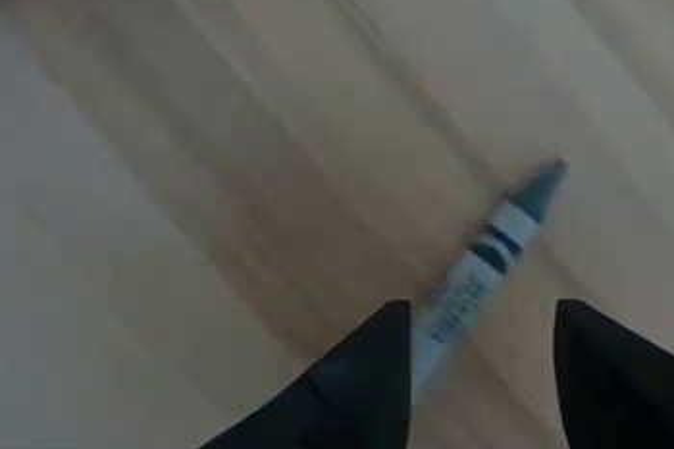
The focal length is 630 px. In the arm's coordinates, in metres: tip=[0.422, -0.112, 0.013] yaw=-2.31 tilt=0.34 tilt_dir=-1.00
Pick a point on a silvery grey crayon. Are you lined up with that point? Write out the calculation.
Silvery grey crayon: pixel (443, 320)
Where the gripper would land: (469, 303)
Offset right in the image: about -0.005 m
Offset up in the image: about -0.003 m
Image right, in the arm's axes = (cos(yaw), sin(yaw)) = (cos(-2.31), sin(-2.31)) = (-0.674, -0.739)
Image up, in the arm's axes = (-sin(yaw), cos(yaw)) = (0.739, -0.674)
Move = offset right * image right + offset up * image up = -0.005 * (-0.674, -0.739) + (-0.003) * (0.739, -0.674) = (0.001, 0.006) m
Target = tip + move = (0.422, -0.112) + (0.001, 0.006) = (0.423, -0.106) m
Distance to move = sqrt(0.001^2 + 0.006^2) = 0.006 m
Lined up (within 0.02 m)? 0.006 < 0.02, so yes
